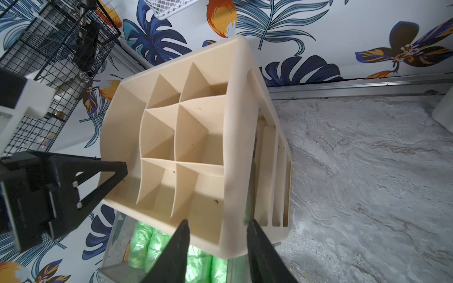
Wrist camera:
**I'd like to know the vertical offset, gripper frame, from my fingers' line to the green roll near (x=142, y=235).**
Down 11.6 cm.

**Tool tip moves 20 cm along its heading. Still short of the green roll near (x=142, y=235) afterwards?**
No.

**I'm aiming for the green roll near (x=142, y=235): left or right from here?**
Left.

